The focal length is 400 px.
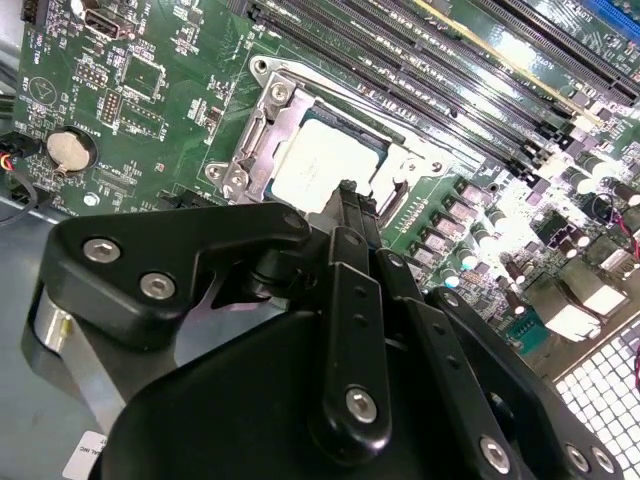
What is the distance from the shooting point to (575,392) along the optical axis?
202 millimetres

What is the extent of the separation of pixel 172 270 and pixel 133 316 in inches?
0.48

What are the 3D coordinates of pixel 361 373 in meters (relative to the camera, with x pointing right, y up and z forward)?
(0.007, -0.023, 0.069)

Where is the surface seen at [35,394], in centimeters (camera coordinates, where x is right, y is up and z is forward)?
(-10.2, -5.7, 14.1)

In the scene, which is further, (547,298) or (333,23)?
(547,298)

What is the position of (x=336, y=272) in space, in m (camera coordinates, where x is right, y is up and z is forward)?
(0.004, -0.008, 0.095)

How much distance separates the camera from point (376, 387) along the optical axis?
0.067 m

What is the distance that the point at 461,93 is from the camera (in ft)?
0.569

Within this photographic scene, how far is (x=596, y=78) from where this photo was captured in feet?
0.532

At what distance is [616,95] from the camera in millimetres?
165

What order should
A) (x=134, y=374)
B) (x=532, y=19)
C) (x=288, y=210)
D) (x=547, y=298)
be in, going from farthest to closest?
(x=547, y=298) → (x=532, y=19) → (x=288, y=210) → (x=134, y=374)

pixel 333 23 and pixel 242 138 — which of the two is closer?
pixel 333 23

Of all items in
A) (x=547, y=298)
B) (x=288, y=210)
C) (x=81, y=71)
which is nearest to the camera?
(x=288, y=210)

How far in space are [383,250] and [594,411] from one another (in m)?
0.153

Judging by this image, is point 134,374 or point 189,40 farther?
point 189,40

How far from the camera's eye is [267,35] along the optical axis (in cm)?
16.6

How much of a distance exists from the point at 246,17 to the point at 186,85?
0.132ft

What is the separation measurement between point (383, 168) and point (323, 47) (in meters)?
0.059

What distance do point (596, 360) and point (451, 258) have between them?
0.087m

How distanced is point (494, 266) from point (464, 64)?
0.111 metres

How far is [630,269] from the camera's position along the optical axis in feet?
0.659

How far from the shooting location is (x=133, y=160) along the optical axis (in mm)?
197

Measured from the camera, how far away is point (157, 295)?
0.069 meters
